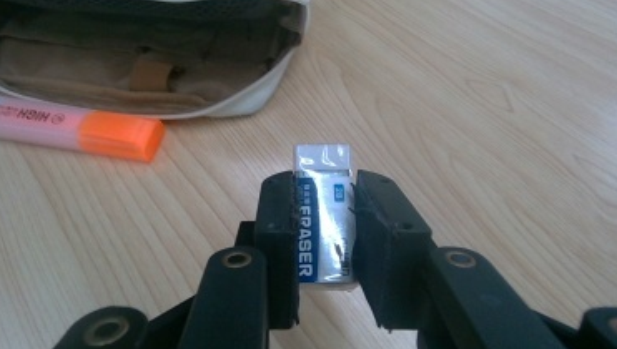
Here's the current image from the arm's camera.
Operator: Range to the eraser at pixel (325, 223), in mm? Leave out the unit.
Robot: 95
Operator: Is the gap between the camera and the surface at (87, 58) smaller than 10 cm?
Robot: No.
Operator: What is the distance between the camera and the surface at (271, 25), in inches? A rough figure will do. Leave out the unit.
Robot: 9
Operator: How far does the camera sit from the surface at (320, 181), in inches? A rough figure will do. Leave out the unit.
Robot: 4
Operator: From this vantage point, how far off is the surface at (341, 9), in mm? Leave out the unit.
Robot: 256
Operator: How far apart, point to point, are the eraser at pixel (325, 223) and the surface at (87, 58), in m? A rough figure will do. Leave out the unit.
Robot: 0.21
